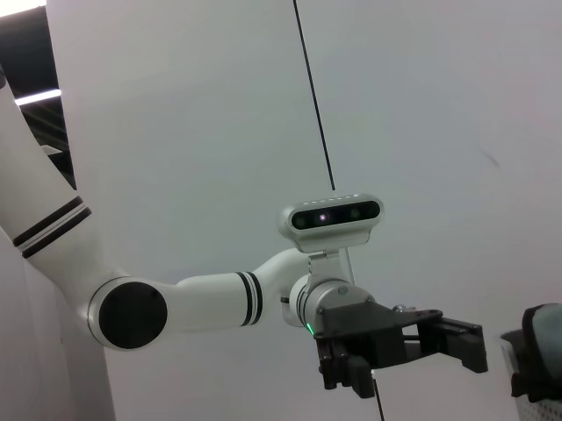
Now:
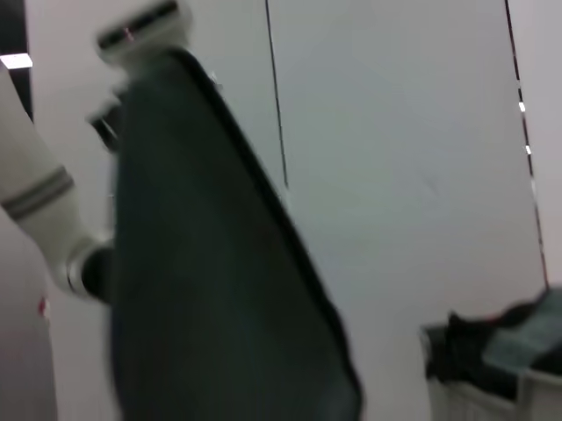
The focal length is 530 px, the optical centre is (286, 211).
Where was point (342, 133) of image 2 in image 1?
[386, 120]
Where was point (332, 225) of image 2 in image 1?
[385, 222]
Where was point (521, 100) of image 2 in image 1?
out of view
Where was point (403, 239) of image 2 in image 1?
[467, 229]
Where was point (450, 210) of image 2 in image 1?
[518, 192]
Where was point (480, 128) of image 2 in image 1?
[544, 97]
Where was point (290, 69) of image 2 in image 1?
[323, 58]
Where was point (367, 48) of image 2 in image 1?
[405, 24]
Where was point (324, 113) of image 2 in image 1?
[364, 101]
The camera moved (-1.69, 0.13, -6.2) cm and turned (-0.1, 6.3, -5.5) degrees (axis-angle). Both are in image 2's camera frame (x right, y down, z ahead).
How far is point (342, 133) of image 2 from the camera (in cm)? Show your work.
Same point in image 1: (386, 120)
Lens distortion: small
Corrected for the turn = (386, 120) rotated by (0.1, -6.3, 5.5) degrees = (335, 128)
Disparity in x = 335 − 342 = -7 px, too small to triangulate
Estimated depth ≈ 87.6 cm
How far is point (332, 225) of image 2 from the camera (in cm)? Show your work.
Same point in image 1: (385, 222)
Lens distortion: small
Corrected for the turn = (385, 222) rotated by (0.1, -6.3, 5.5) degrees = (324, 227)
Disparity in x = 324 − 332 = -8 px, too small to triangulate
Estimated depth ≈ 86.6 cm
